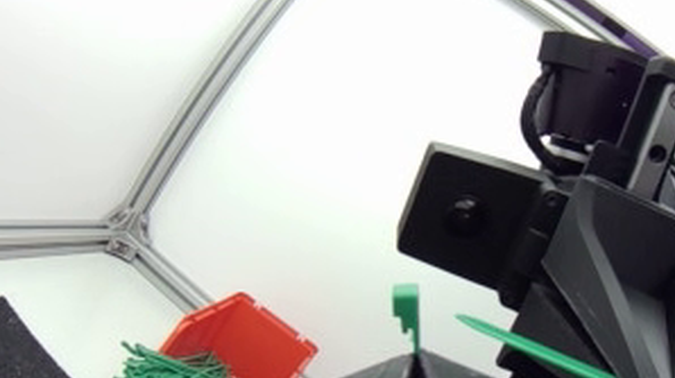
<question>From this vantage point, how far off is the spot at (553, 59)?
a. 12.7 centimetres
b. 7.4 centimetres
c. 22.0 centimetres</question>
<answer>c</answer>
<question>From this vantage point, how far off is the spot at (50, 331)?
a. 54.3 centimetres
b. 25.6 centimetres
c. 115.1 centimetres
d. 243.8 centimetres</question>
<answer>a</answer>
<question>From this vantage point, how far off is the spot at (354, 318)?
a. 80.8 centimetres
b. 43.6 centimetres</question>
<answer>a</answer>
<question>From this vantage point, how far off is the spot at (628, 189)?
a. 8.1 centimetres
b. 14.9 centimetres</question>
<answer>b</answer>
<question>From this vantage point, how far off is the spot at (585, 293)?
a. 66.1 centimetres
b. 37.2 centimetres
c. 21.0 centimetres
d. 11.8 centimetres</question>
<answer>d</answer>
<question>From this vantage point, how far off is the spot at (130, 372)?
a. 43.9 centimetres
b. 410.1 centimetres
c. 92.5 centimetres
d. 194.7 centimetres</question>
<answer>a</answer>
